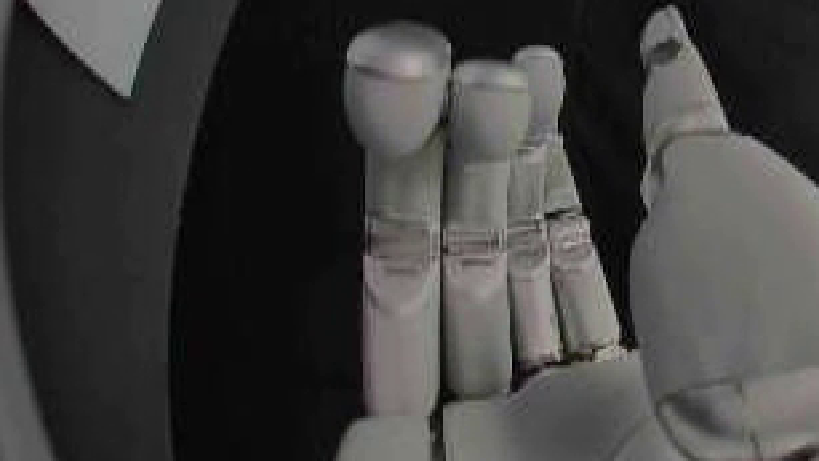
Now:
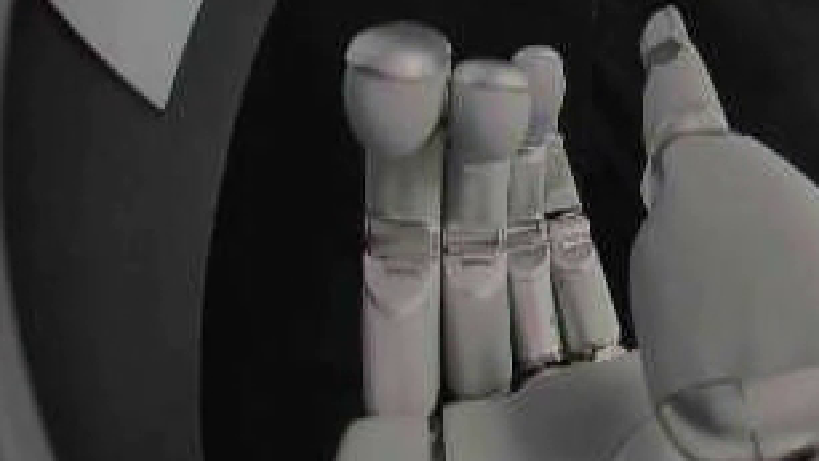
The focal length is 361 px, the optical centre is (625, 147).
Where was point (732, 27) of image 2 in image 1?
[722, 24]
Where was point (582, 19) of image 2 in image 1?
[569, 13]
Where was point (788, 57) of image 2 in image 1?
[778, 55]
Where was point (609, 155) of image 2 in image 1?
[595, 152]
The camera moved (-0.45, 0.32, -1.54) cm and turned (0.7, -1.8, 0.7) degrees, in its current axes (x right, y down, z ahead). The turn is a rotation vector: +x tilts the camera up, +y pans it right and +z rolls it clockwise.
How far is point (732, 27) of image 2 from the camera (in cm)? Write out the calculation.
In image 1: (722, 24)
Lens distortion: too large to triangulate
Depth ~ 84.0 cm
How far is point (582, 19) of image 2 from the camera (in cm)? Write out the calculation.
In image 1: (569, 13)
Lens distortion: too large to triangulate
Depth ~ 73.1 cm
